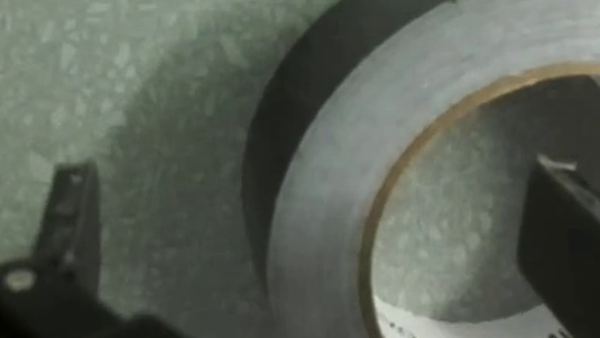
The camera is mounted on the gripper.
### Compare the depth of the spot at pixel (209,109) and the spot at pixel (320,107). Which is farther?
the spot at pixel (209,109)

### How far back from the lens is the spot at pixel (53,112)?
20.0 cm

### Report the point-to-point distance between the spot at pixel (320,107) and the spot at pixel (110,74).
6.5 cm

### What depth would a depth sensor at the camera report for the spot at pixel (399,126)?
16.0 cm

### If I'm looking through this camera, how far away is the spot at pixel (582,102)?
21.9 cm

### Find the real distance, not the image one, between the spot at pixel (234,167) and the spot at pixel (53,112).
4.8 cm

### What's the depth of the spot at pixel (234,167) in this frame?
21.2 cm

